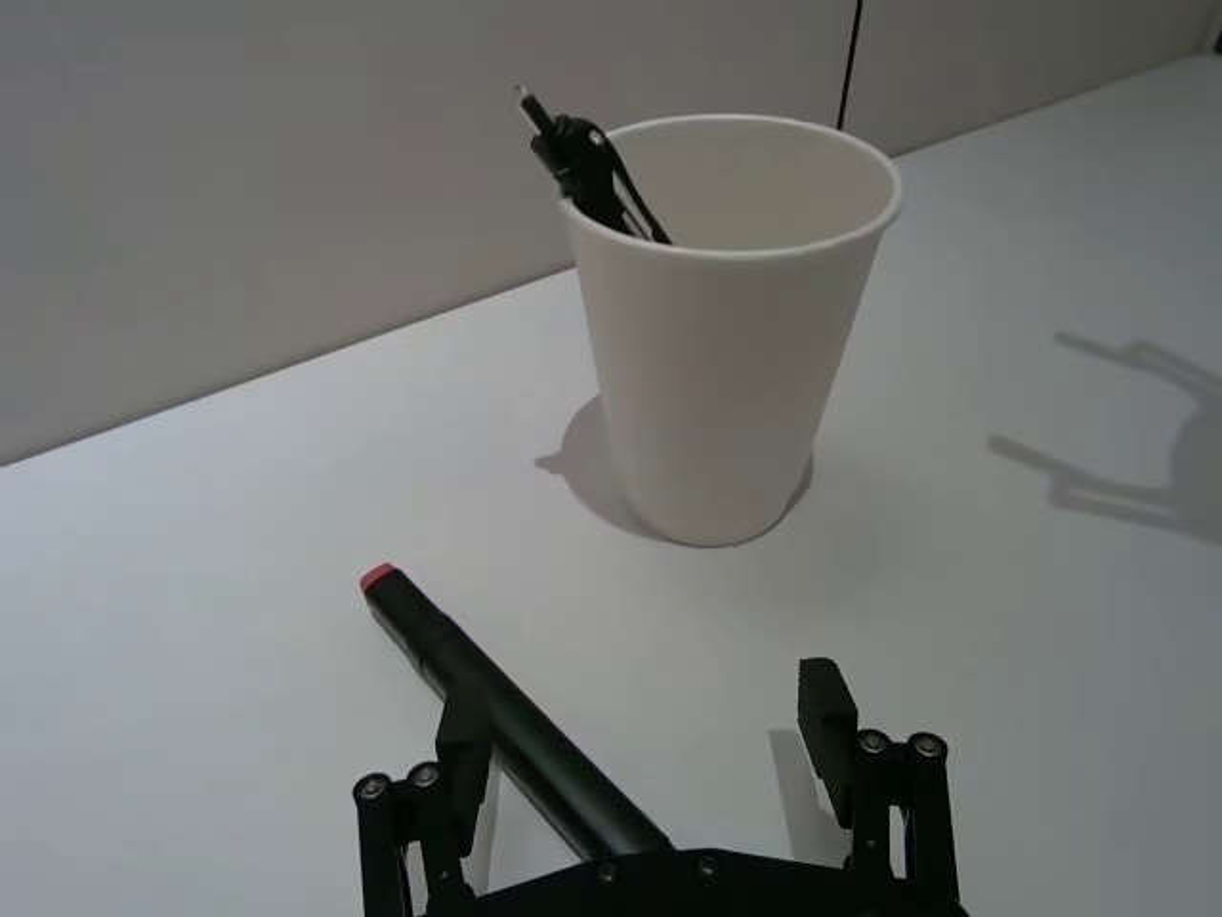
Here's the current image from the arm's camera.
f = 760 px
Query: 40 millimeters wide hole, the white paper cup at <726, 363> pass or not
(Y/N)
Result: N
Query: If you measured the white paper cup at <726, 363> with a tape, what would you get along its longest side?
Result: around 126 millimeters
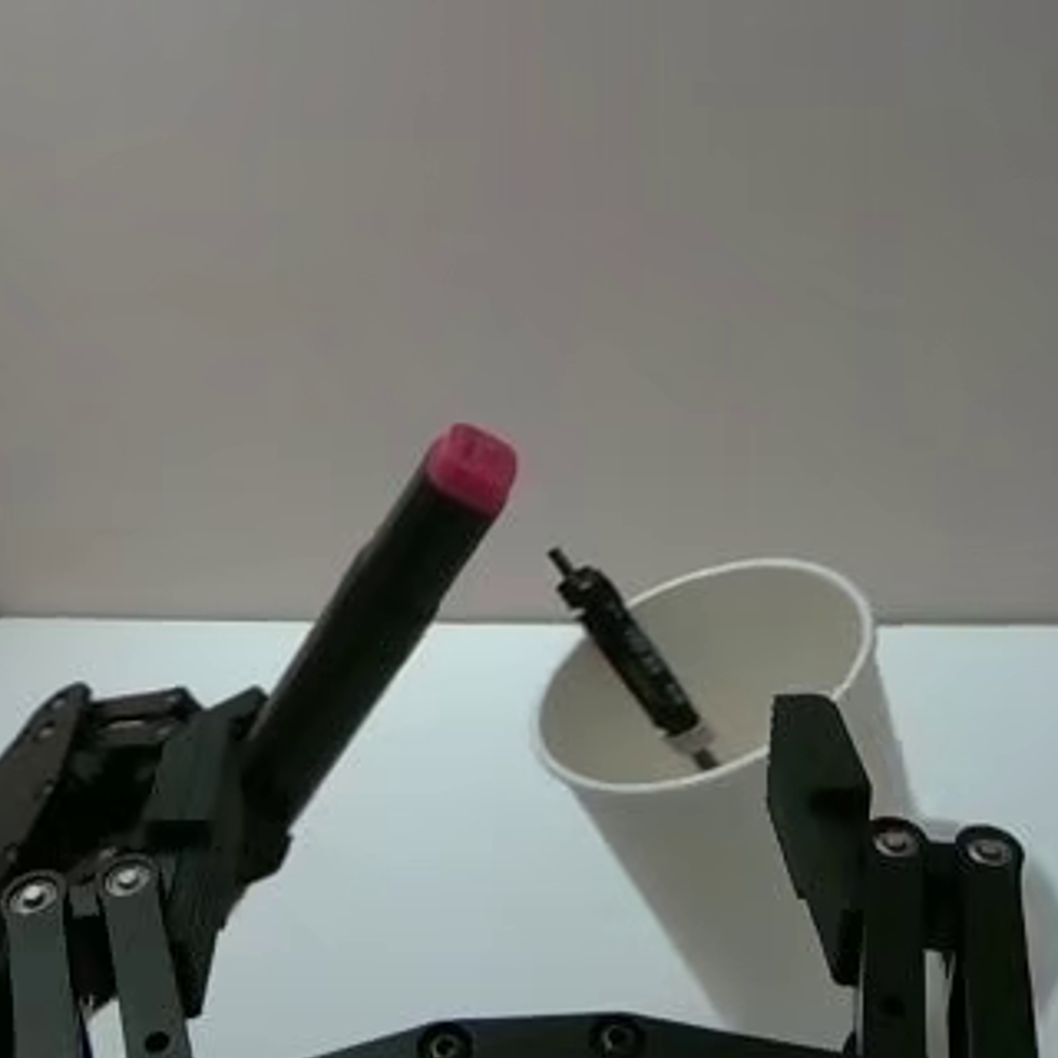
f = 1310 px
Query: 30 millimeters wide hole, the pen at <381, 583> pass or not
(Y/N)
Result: Y
